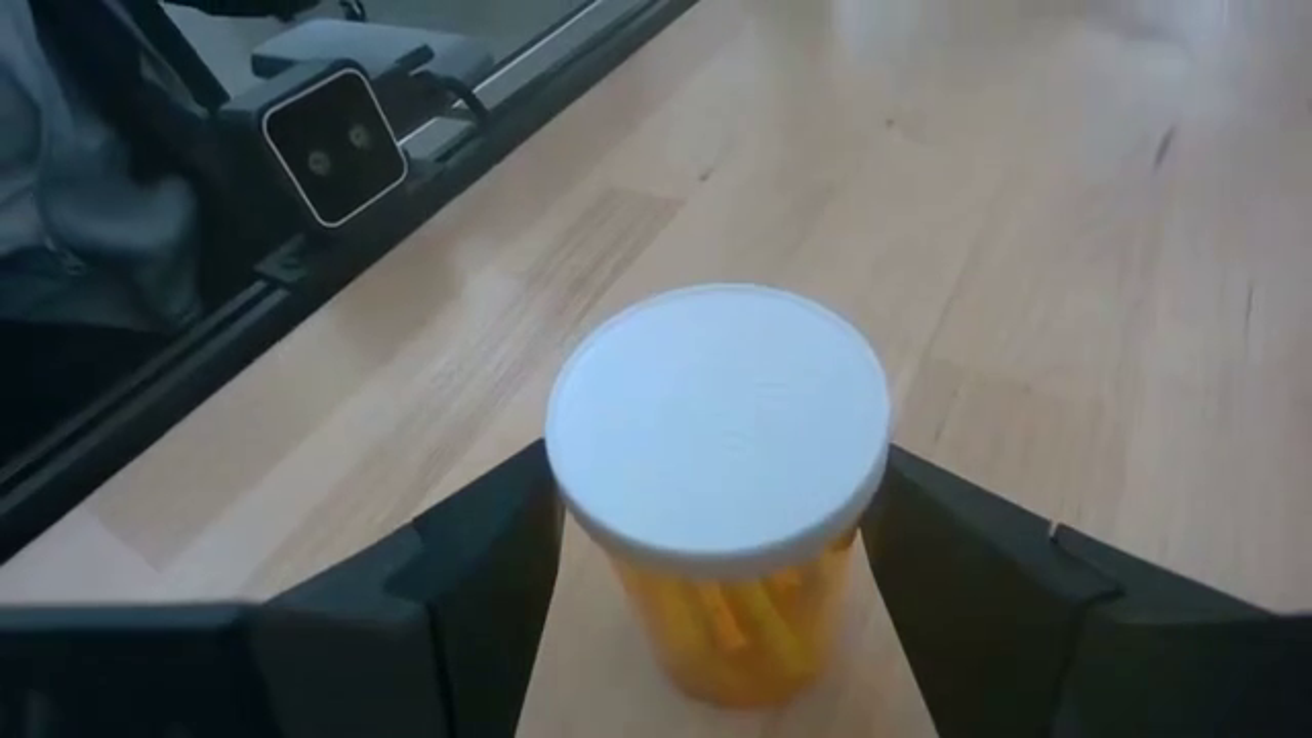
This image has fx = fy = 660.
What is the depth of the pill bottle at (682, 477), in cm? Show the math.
True size ≈ 4.0 cm
Endpoints: (547, 439), (854, 527)
Size in pixels = sqrt((854 - 547)^2 + (527 - 439)^2) = 319 px
Distance = focal length * true size / size in pixels = 660 * 4.0 / 319 = 8.3 cm
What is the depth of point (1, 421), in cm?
20.1
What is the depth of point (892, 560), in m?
0.09
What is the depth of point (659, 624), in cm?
9.7
